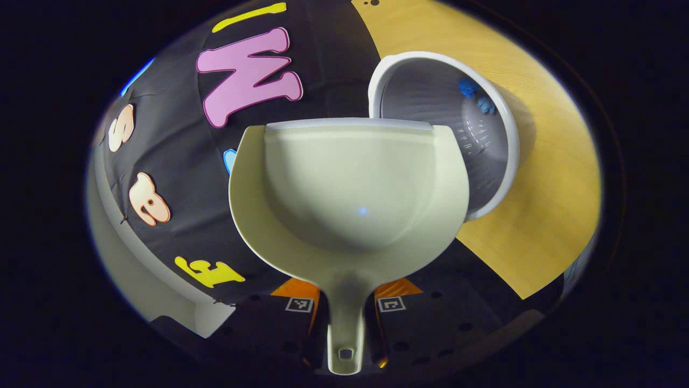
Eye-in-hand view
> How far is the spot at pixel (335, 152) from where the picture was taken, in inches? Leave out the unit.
6.0
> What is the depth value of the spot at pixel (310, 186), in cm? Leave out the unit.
15.6
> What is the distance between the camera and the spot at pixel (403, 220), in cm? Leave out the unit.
15.0
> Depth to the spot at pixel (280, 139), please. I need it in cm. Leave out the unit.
15.4
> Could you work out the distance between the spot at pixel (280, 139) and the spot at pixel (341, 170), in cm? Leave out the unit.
7.1
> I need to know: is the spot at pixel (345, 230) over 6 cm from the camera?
yes
